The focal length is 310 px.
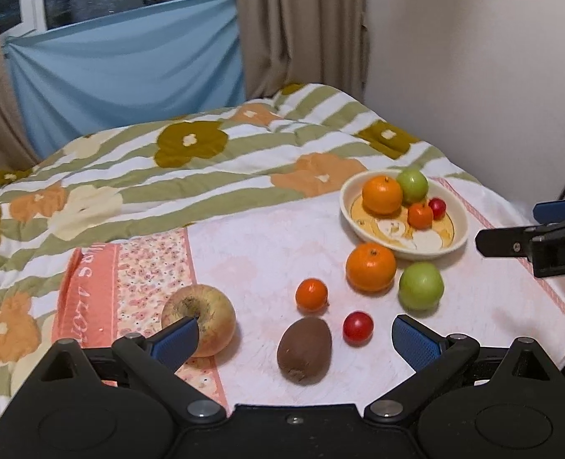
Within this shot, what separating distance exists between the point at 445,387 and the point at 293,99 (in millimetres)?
1326

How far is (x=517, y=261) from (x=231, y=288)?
1.380 feet

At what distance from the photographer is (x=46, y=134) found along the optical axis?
3.858 feet

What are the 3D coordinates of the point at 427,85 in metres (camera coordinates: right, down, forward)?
(0.603, -0.623, 1.113)

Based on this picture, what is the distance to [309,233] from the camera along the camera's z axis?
42.8 cm

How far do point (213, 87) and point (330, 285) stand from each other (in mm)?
1407

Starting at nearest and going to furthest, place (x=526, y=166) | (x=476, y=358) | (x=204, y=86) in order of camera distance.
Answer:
(x=476, y=358), (x=526, y=166), (x=204, y=86)

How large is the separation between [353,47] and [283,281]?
1.44 metres

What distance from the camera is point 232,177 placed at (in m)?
0.87

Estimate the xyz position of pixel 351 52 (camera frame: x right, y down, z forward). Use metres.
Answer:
(0.339, -0.911, 1.376)

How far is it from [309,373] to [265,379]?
48mm

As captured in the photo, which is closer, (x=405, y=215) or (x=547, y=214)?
(x=547, y=214)

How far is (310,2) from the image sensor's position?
110.0 centimetres

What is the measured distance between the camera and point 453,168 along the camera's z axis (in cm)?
83.3

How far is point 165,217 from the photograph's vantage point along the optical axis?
77.0 cm

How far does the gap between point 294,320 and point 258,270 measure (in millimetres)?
87

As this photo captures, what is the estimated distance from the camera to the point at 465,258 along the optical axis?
385 mm

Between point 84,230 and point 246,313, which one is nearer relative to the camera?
point 246,313

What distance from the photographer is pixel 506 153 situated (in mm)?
867

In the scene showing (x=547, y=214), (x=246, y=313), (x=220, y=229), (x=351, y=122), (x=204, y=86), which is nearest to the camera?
(x=547, y=214)

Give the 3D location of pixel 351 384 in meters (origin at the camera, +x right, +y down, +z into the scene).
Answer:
(0.065, 0.147, 0.266)

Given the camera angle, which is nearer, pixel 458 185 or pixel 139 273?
pixel 139 273

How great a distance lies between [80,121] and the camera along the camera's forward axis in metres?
1.23
